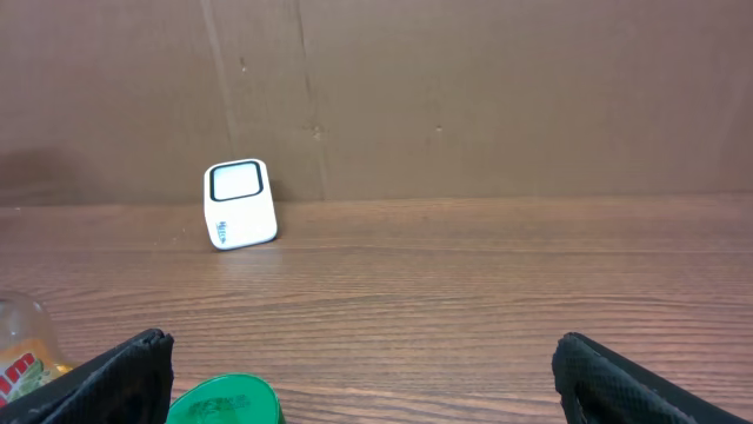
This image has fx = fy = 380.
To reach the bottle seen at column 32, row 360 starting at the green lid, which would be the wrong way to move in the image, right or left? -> right
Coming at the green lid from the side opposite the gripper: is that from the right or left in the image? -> left
